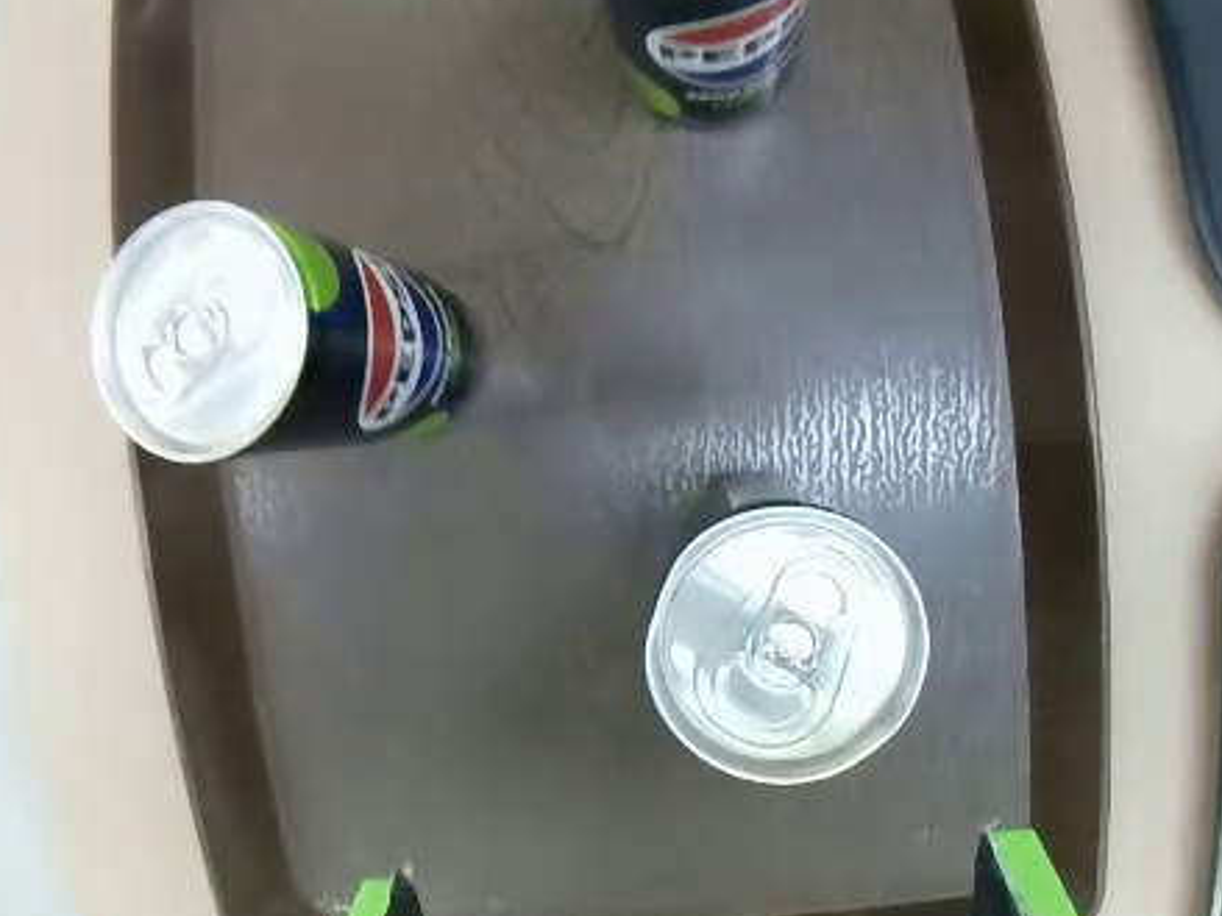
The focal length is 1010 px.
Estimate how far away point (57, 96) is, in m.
0.30
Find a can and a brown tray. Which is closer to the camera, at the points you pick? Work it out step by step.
Can: at (786, 644), depth ~ 17.8 cm
Brown tray: at (574, 391), depth ~ 29.6 cm
Comparison: 17.8 < 29.6
Closer to the camera: can
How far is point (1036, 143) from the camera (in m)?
0.26
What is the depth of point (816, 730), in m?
0.18
